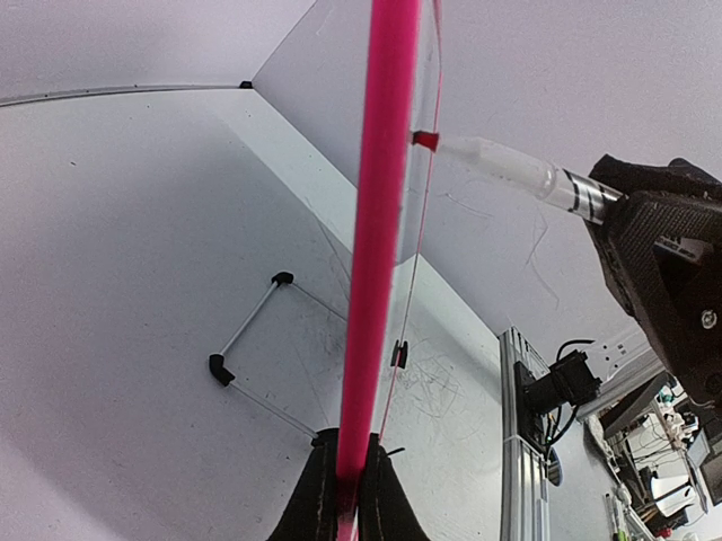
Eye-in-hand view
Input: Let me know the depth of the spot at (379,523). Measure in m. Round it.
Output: Roughly 0.06 m.
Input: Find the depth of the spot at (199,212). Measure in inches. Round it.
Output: Roughly 15 in.
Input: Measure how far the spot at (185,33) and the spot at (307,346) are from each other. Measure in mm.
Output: Roughly 455 mm.
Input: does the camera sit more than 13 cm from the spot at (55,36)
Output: Yes.
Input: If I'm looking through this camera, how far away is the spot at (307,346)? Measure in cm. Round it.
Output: Roughly 36 cm.
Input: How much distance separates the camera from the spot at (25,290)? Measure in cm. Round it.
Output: Roughly 19 cm.
